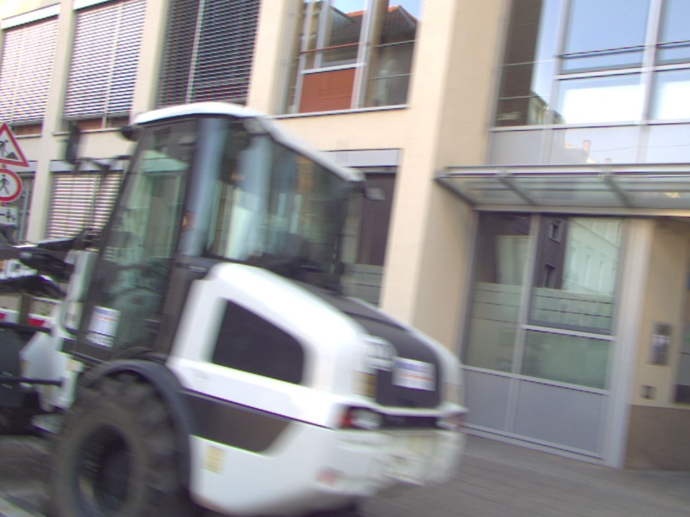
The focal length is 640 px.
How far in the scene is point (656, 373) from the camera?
703cm

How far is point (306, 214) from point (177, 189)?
73 centimetres

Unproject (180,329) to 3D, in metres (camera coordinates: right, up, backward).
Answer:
(-0.83, -0.36, -3.47)

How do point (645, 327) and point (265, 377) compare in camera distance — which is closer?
point (265, 377)

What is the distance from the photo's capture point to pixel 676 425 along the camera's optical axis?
7.08 metres

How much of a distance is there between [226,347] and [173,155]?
4.36ft

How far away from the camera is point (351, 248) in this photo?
4476 mm

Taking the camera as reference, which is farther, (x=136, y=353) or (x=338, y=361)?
(x=136, y=353)

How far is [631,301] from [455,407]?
4293 mm

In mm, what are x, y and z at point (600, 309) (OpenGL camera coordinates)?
(3104, -580, -7356)

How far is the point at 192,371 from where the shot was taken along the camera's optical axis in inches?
134

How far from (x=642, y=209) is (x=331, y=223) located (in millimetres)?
4554

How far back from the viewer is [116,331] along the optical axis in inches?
155

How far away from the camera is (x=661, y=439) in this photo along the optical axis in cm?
698

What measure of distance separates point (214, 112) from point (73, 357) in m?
2.15

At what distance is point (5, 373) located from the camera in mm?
4594

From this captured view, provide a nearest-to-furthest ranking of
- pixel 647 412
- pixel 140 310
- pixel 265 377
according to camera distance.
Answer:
1. pixel 265 377
2. pixel 140 310
3. pixel 647 412

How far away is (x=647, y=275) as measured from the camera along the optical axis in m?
7.01

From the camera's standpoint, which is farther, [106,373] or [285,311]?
[106,373]

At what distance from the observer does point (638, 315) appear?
7.01 metres

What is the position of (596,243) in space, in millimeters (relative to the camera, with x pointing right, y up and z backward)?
(3091, 194, -7496)

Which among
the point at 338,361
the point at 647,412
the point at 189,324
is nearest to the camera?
the point at 338,361

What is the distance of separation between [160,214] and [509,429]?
5541mm
